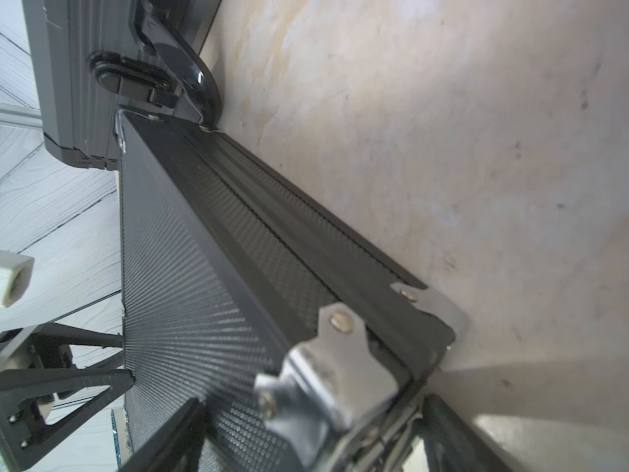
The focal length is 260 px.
Relative to the camera, point x=72, y=120 sits at a depth of 235 millimeters.
Between point x=337, y=129 and point x=489, y=110, the more distant from the lens is point x=337, y=129.
Between point x=516, y=224 and point x=392, y=145, the more distant from the lens is point x=392, y=145.
The camera sees point x=515, y=36 at a depth of 68 millimeters.
Point x=508, y=229 lies at roughly 71 millimeters from the camera.
